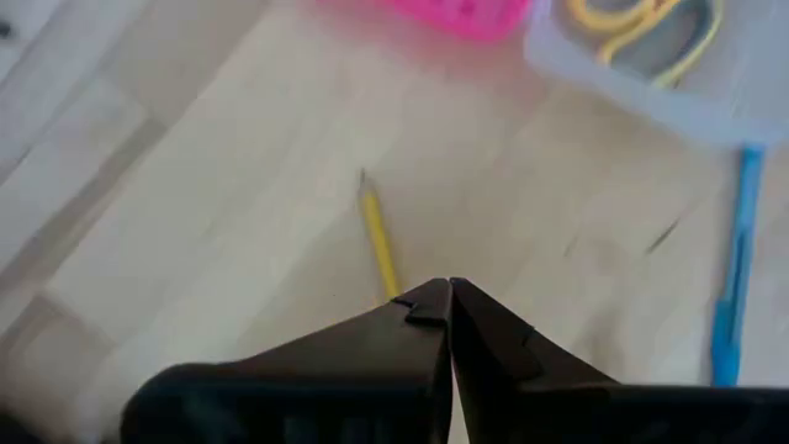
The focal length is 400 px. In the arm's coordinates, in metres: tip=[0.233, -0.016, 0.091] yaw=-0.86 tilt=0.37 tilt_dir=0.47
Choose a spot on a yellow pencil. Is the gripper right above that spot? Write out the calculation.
Yellow pencil: pixel (374, 234)
Where the gripper would land: (400, 263)
Offset right in the image ~ -0.013 m
Offset up in the image ~ 0.015 m
Image right, in the arm's axes = (cos(yaw), sin(yaw)) = (cos(-0.86), sin(-0.86)) = (0.652, -0.758)
Image up, in the arm's axes = (-sin(yaw), cos(yaw)) = (0.758, 0.652)
Move = offset right * image right + offset up * image up = -0.013 * (0.652, -0.758) + 0.015 * (0.758, 0.652) = (0.003, 0.020) m
New position = tip + move = (0.233, -0.016) + (0.003, 0.020) = (0.236, 0.004) m
Distance to move = sqrt(0.003**2 + 0.020**2) = 0.02022 m
Lined up (within 0.02 m)? 0.02022 >= 0.02, so no
